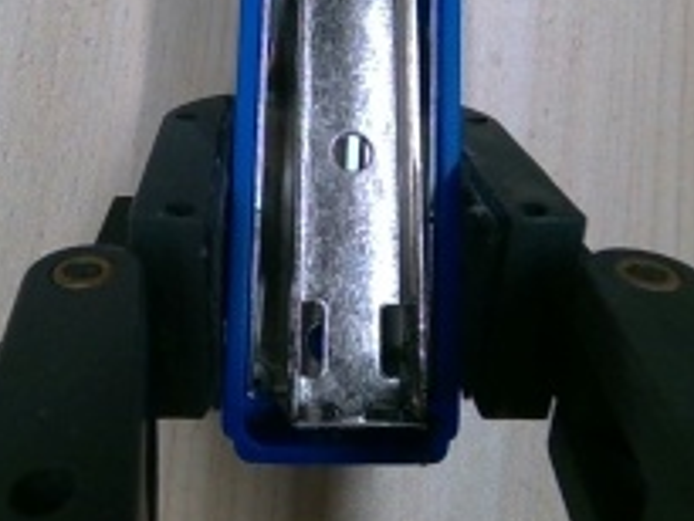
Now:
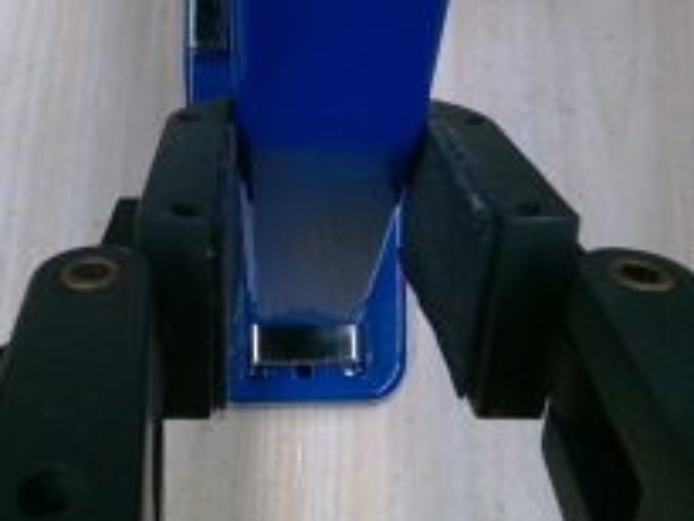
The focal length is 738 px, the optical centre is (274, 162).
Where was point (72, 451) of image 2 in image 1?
on the gripper
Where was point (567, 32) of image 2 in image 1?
out of view
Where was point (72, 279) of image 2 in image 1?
on the gripper
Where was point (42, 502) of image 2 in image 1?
on the gripper
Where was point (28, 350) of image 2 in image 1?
on the gripper
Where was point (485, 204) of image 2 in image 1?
on the gripper
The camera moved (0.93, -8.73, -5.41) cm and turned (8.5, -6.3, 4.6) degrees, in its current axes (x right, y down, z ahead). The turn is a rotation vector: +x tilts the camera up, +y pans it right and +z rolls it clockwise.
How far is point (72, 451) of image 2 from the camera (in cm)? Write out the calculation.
Same point in image 1: it moves with the camera, so can't triangulate
Depth ≈ 5.1 cm
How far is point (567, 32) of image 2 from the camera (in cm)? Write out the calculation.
Same point in image 1: out of view, so can't triangulate
Depth ≈ 20.2 cm
